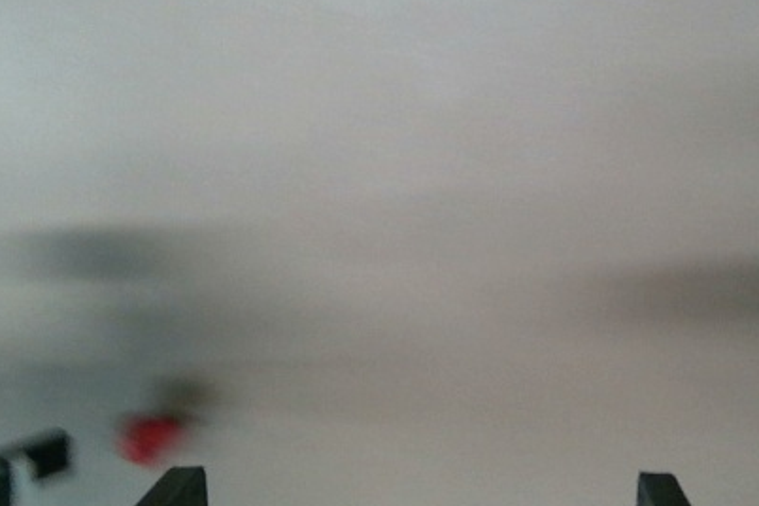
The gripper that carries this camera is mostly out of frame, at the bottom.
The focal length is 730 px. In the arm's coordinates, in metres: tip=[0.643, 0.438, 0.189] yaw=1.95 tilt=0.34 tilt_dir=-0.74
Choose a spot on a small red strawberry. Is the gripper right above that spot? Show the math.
Small red strawberry: at (151, 437)
Spot straight below the gripper: (575, 244)
Gap right in the picture: about -0.248 m
Gap up in the picture: about -0.135 m
Picture right, in the arm's axes = (cos(yaw), sin(yaw)) = (cos(1.95), sin(1.95)) = (-0.370, 0.929)
Picture up, in the arm's axes = (-sin(yaw), cos(yaw)) = (-0.929, -0.370)
Move = gap right * picture right + gap up * picture up = -0.248 * (-0.370, 0.929) + (-0.135) * (-0.929, -0.370) = (0.217, -0.180) m
New position = tip + move = (0.643, 0.438) + (0.217, -0.180) = (0.860, 0.258) m
Distance to move = sqrt(0.217^2 + (-0.180)^2) = 0.282 m
Lined up (within 0.02 m)? 0.282 >= 0.02, so no
